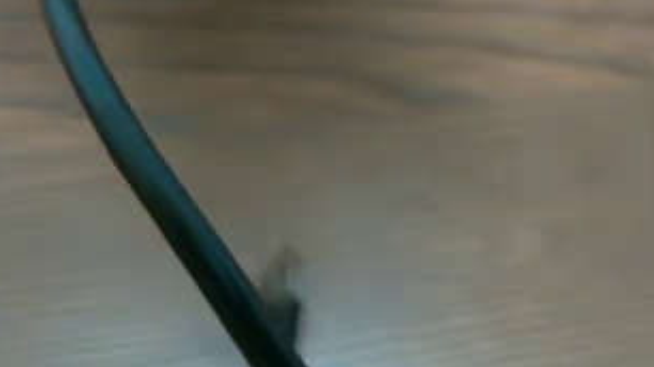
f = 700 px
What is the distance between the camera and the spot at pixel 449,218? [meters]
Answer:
0.253m
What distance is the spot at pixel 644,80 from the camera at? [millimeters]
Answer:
266mm
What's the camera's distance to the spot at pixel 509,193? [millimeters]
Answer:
256mm
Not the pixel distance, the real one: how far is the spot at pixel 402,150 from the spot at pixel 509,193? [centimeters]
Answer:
4.4cm
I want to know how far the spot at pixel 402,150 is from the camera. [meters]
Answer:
0.254m
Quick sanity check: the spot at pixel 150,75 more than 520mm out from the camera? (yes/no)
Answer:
No
